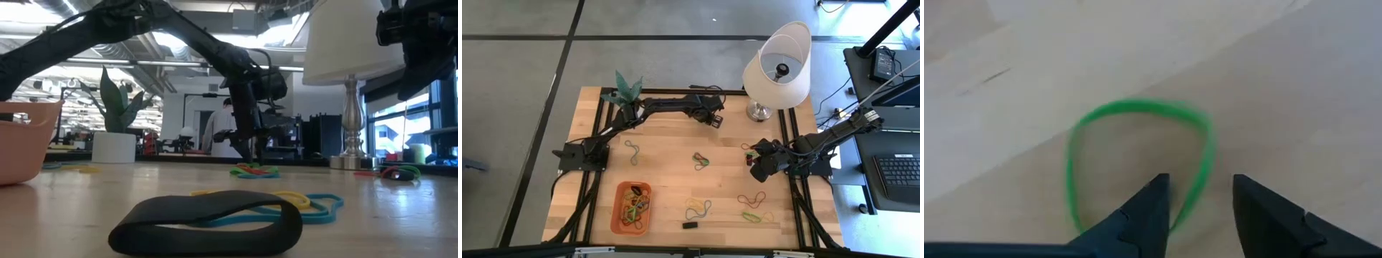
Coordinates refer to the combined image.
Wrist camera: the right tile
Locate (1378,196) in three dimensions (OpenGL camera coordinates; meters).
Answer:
(0.089, -0.027, -0.106)

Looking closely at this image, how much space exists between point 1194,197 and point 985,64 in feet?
0.302

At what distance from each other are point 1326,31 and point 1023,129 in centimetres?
12.2

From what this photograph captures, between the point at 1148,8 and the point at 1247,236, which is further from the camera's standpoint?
the point at 1148,8

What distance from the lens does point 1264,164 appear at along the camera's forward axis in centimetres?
10.6

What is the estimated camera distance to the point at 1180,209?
0.105 meters

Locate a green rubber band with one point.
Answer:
(1138,152)

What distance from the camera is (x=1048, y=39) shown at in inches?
4.23

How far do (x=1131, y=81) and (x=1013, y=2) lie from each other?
0.053 metres

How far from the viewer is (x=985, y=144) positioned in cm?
10.6

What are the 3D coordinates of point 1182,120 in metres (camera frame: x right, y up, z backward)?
(0.011, 0.003, -0.107)

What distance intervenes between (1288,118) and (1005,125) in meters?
0.107

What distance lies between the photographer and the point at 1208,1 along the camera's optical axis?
4.27 inches

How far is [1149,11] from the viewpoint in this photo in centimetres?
10.8

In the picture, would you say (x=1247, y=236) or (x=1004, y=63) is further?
(x=1004, y=63)

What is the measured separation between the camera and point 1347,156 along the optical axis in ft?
0.349

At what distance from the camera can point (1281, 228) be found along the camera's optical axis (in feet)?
0.212
